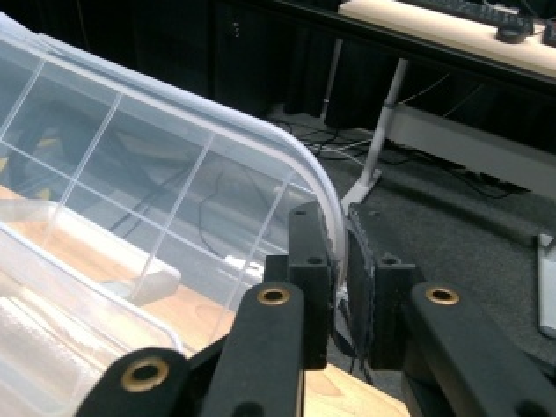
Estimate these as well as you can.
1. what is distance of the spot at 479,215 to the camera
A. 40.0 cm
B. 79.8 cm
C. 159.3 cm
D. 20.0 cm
C. 159.3 cm
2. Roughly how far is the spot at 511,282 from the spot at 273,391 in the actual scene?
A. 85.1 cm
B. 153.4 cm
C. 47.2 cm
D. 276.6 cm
B. 153.4 cm
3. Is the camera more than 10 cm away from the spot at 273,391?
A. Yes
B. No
B. No
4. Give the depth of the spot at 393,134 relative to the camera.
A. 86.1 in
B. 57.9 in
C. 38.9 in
B. 57.9 in
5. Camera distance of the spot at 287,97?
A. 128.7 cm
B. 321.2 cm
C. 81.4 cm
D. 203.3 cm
D. 203.3 cm
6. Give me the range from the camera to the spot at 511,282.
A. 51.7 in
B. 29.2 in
A. 51.7 in
